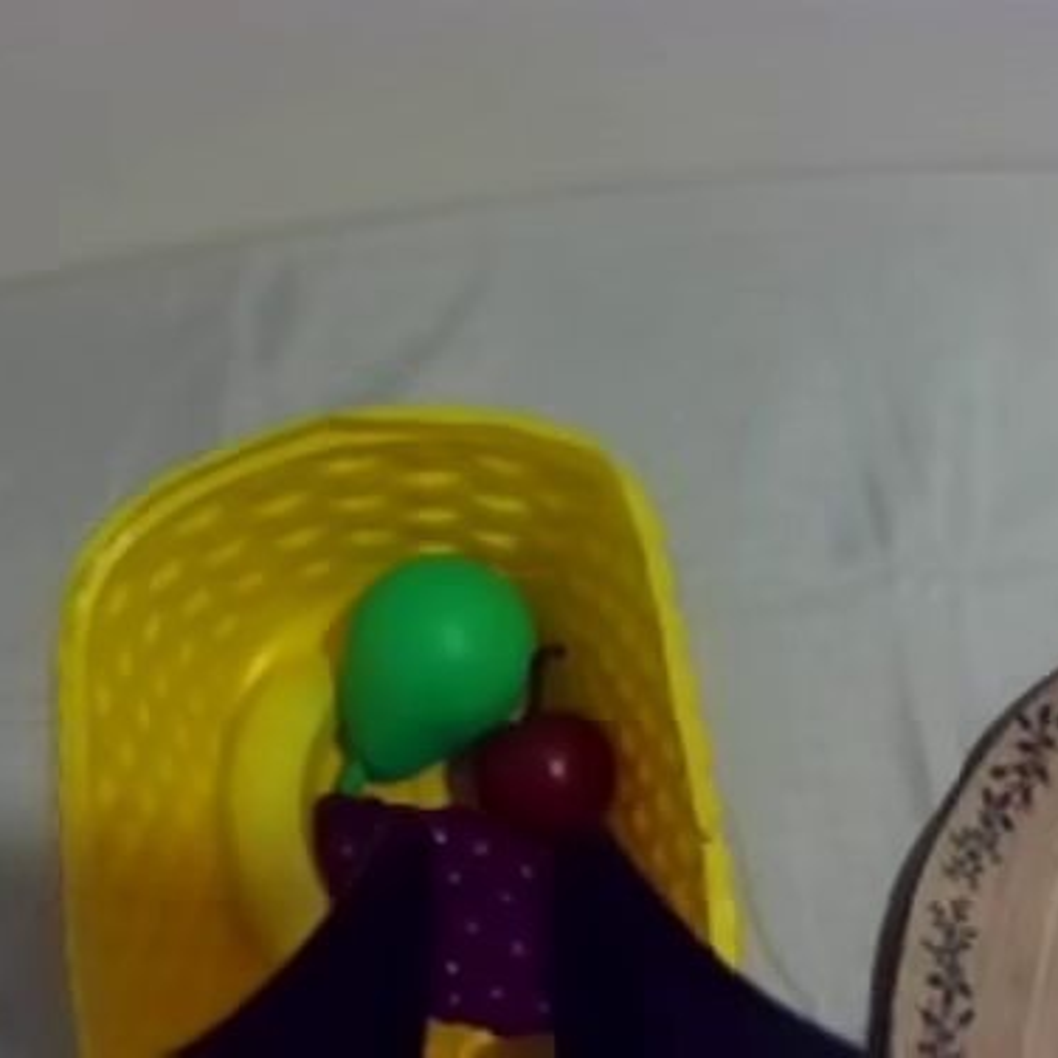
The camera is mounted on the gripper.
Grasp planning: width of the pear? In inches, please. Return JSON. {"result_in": 2.7}
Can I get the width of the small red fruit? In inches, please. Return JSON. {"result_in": 1.9}
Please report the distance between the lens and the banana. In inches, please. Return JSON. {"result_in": 15.4}
